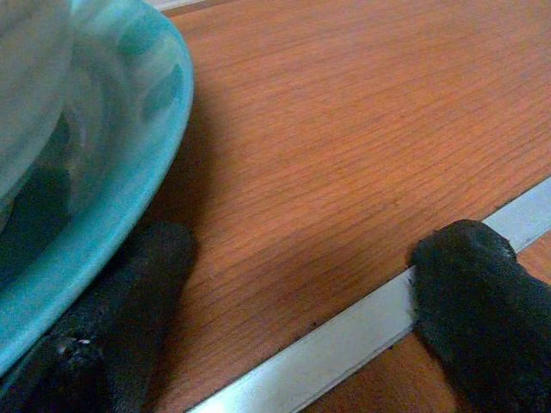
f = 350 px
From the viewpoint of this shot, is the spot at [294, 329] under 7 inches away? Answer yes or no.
Yes.
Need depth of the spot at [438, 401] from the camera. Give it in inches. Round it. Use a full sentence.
The spot at [438, 401] sits 3 inches from the camera.
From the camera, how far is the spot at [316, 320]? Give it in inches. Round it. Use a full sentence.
In camera coordinates, the spot at [316, 320] has a depth of 4 inches.
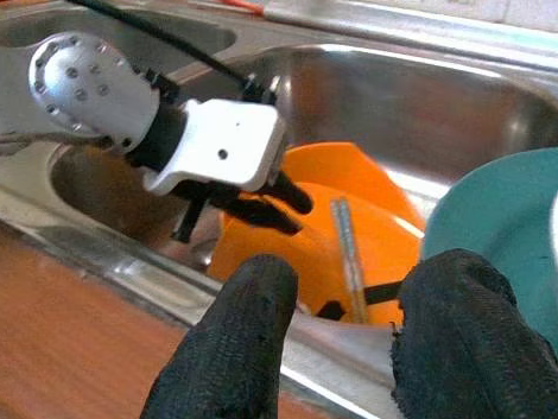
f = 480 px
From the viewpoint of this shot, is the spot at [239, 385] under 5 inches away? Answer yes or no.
Yes.
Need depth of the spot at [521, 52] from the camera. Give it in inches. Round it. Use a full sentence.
The spot at [521, 52] sits 19 inches from the camera.
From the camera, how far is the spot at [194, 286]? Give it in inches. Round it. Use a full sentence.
In camera coordinates, the spot at [194, 286] has a depth of 9 inches.
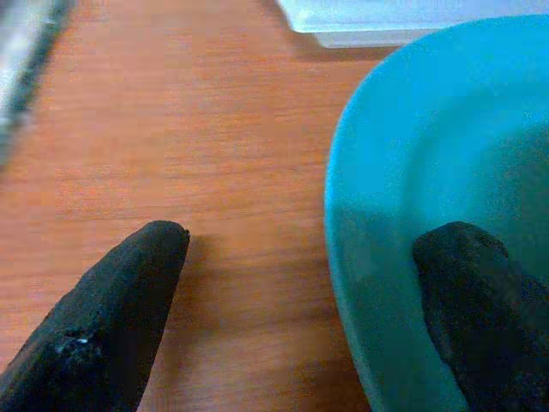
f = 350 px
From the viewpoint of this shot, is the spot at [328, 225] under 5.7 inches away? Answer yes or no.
Yes.
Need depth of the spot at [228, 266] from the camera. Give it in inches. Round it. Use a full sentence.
The spot at [228, 266] sits 4 inches from the camera.
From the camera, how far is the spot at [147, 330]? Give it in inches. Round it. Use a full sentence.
In camera coordinates, the spot at [147, 330] has a depth of 3 inches.
